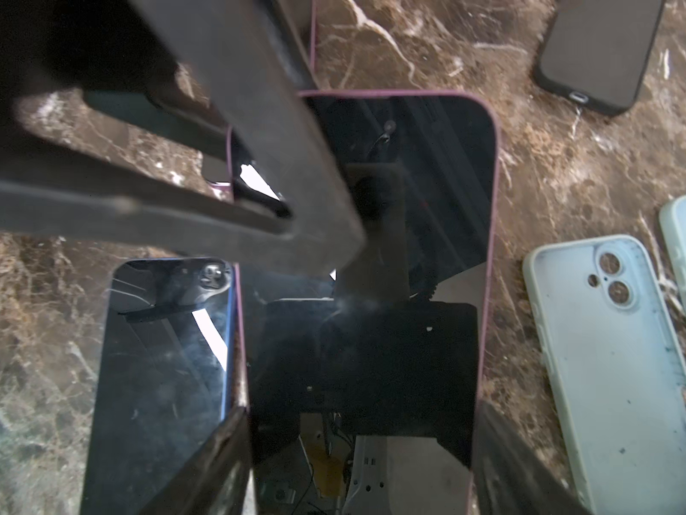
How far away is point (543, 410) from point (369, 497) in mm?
130

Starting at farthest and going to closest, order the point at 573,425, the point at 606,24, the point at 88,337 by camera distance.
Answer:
the point at 606,24, the point at 88,337, the point at 573,425

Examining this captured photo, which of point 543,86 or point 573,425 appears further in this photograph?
point 543,86

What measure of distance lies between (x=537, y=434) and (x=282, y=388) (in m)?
0.159

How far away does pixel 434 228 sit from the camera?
0.075 m

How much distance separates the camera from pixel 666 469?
0.492 feet

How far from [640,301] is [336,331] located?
0.676ft

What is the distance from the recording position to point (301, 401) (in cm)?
8.7

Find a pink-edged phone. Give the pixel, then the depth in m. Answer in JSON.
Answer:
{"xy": [440, 178], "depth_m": 0.074}

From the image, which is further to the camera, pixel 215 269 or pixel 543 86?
pixel 543 86

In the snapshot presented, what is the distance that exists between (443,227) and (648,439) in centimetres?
19.8

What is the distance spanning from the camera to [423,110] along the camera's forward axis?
0.233 ft

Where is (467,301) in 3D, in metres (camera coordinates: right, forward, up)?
(0.034, 0.077, -0.011)

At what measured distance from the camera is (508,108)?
200 millimetres

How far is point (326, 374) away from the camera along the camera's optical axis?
0.084 metres

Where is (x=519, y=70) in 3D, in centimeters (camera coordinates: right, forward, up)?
(13.4, 20.7, 13.2)

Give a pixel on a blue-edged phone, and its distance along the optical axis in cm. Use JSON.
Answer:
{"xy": [163, 357], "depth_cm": 16.7}

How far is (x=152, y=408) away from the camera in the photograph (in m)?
0.163

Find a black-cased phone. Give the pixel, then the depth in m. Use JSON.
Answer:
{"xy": [600, 49], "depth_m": 0.202}

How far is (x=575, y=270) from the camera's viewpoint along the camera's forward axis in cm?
17.2
